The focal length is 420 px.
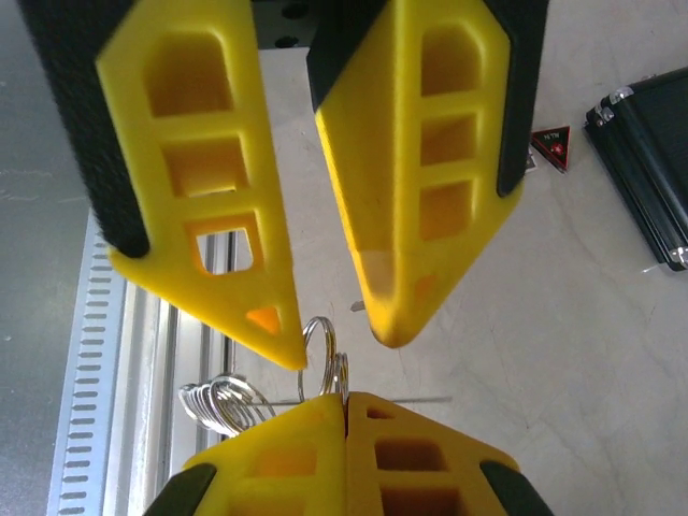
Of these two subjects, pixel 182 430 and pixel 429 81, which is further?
pixel 182 430

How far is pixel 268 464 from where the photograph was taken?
0.071 m

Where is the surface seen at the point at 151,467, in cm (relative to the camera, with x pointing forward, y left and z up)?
(34.7, 15.6, -17.2)

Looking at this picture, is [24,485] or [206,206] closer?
[206,206]

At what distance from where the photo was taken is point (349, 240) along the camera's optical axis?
10.5 cm

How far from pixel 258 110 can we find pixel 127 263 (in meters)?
0.030

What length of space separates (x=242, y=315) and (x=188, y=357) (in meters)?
0.335

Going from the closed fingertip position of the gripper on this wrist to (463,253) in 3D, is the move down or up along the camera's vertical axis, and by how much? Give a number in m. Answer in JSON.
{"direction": "up", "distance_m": 0.036}

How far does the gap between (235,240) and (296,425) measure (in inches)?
13.83

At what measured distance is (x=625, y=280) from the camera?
18.24 inches

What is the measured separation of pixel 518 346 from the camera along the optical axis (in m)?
0.425

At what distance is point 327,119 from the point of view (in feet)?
0.356

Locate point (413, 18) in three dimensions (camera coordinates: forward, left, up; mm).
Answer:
(63, -11, 36)

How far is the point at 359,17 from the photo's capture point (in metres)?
0.078

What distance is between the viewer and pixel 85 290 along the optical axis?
37.7 cm

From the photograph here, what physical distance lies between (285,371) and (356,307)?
3.49 inches

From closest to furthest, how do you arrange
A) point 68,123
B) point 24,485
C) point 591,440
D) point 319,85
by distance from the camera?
point 68,123 → point 319,85 → point 24,485 → point 591,440

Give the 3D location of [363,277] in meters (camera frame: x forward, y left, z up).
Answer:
(0.099, -0.006, -0.004)

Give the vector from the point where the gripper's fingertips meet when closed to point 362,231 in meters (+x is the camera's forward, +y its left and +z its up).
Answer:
(0.002, -0.004, 0.041)

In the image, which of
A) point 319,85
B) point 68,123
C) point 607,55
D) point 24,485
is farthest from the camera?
point 607,55

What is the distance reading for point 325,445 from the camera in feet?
0.226

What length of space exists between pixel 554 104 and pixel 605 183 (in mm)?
114

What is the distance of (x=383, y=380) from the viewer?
1.299 feet

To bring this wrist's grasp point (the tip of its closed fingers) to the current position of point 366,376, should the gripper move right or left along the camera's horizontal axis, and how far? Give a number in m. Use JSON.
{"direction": "right", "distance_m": 0.024}

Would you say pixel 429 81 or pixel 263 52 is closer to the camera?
pixel 429 81

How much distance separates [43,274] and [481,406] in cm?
42.1

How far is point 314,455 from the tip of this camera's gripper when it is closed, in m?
0.024
